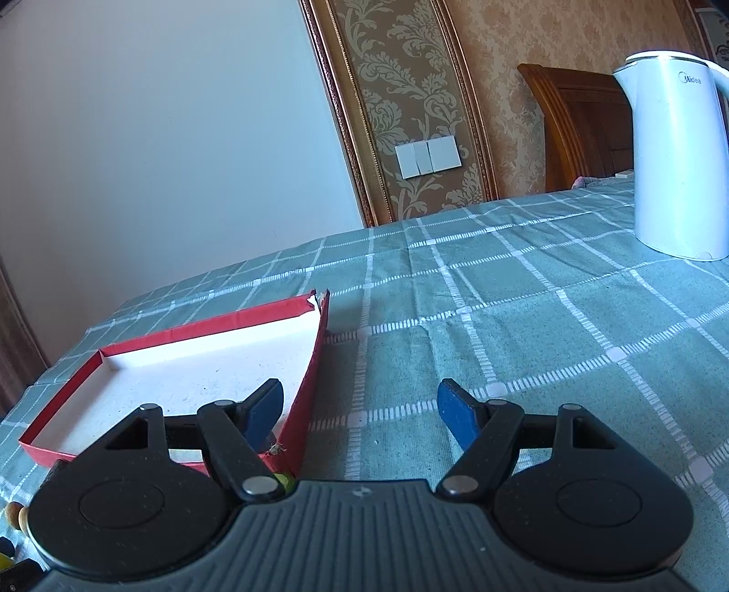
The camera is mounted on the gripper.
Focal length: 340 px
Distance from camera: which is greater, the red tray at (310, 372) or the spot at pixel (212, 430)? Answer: The red tray at (310, 372).
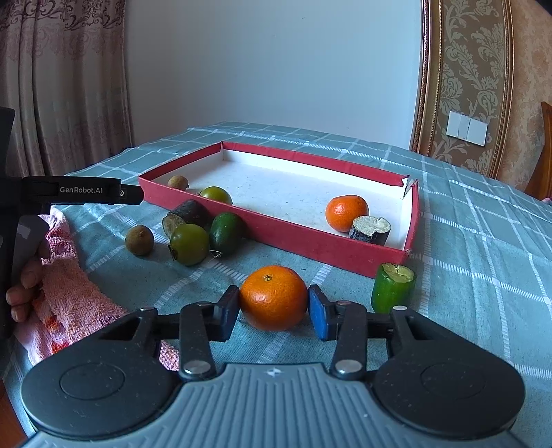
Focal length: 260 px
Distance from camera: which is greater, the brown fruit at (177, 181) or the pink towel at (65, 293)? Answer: The brown fruit.
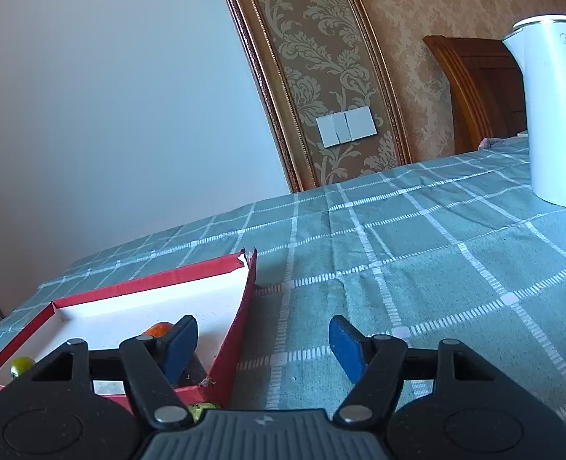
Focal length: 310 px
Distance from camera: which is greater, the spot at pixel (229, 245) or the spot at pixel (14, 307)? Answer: The spot at pixel (14, 307).
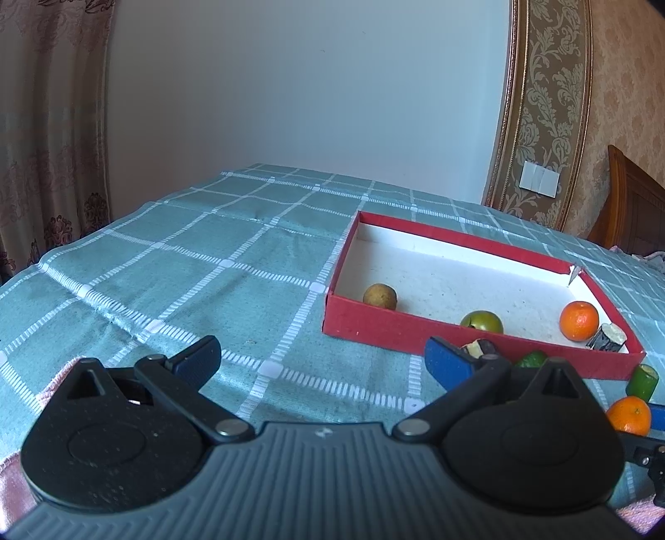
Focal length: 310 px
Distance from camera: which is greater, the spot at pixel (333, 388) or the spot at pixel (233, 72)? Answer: The spot at pixel (233, 72).
